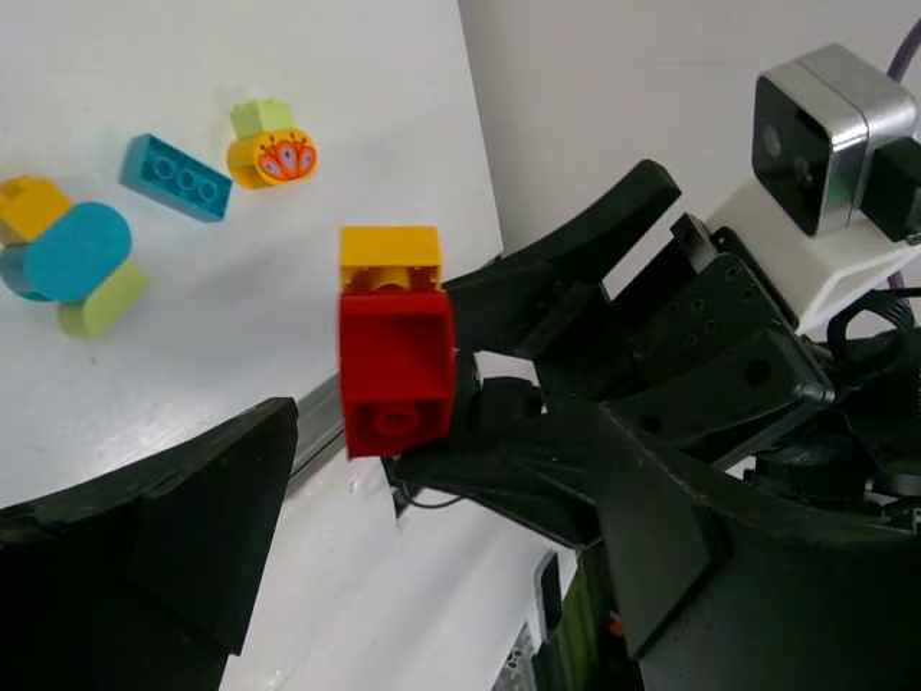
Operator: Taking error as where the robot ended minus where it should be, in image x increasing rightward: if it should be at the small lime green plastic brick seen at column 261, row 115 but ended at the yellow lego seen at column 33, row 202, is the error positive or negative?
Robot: negative
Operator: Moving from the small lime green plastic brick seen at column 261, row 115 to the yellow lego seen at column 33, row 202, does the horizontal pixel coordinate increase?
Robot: no
